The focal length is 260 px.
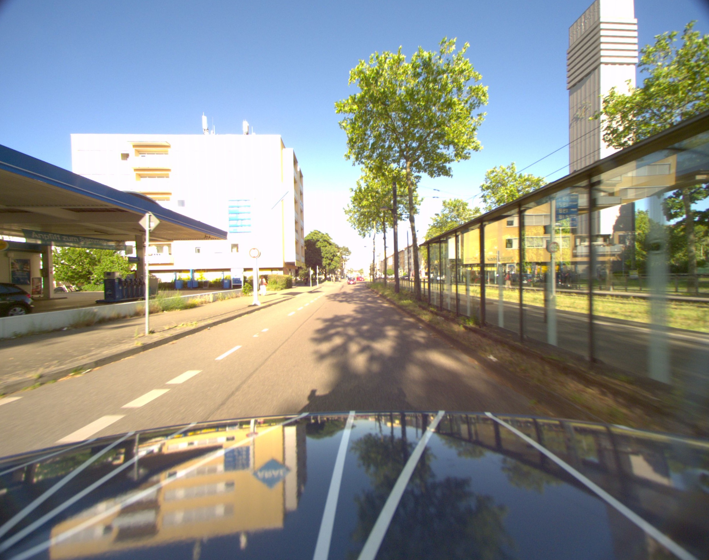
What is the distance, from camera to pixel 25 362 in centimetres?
517

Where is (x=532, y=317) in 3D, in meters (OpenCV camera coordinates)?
(4.76, 1.01, 7.12)

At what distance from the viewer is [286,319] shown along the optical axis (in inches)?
417

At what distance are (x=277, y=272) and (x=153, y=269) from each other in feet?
50.5

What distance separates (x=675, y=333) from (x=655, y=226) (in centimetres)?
645

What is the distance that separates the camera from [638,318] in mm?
8196

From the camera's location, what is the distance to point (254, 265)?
113ft

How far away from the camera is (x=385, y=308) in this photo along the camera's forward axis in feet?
42.9

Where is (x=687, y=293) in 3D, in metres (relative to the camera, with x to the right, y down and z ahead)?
(14.94, 0.60, 12.00)

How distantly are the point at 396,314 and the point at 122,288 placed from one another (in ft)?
57.4

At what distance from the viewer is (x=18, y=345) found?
21.2ft

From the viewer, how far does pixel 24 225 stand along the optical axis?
14.0 meters

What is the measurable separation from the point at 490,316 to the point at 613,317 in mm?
4514

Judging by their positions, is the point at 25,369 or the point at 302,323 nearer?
the point at 25,369

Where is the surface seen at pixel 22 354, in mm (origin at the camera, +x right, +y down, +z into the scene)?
(-7184, 1620, 5651)

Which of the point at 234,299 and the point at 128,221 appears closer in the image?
the point at 128,221

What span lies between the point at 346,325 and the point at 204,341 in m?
4.24

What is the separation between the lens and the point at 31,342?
6.74 metres

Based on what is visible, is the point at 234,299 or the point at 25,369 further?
the point at 234,299

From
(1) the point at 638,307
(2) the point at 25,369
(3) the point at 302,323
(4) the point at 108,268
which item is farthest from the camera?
(4) the point at 108,268

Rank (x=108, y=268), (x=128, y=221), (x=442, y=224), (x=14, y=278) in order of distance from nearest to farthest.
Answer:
(x=128, y=221) < (x=14, y=278) < (x=108, y=268) < (x=442, y=224)

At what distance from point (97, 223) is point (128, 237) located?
5.72 m

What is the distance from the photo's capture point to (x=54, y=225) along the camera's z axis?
1408cm
